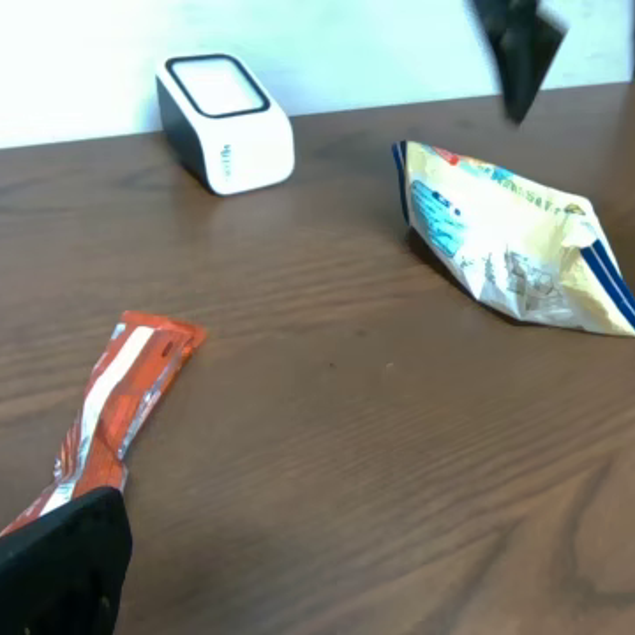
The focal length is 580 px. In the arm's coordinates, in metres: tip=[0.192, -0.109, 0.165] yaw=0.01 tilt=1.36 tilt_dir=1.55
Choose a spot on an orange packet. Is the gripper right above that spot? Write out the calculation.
Orange packet: at (152, 344)
Where the gripper would land: below the image
Error right in the image: about -0.130 m
Error up in the image: about 0.214 m
Image right, in the arm's axes = (cos(yaw), sin(yaw)) = (cos(0.01), sin(0.01)) = (1.000, 0.010)
Image up, in the arm's axes = (-sin(yaw), cos(yaw)) = (-0.010, 1.000)
Move = error right * image right + error up * image up = -0.130 * (1.000, 0.010) + 0.214 * (-0.010, 1.000) = (-0.132, 0.213) m
Target = tip + move = (0.192, -0.109) + (-0.132, 0.213) = (0.060, 0.104) m
Distance to move = sqrt((-0.132)^2 + 0.213^2) = 0.251 m
Lined up (within 0.02 m)? 0.251 >= 0.02, so no
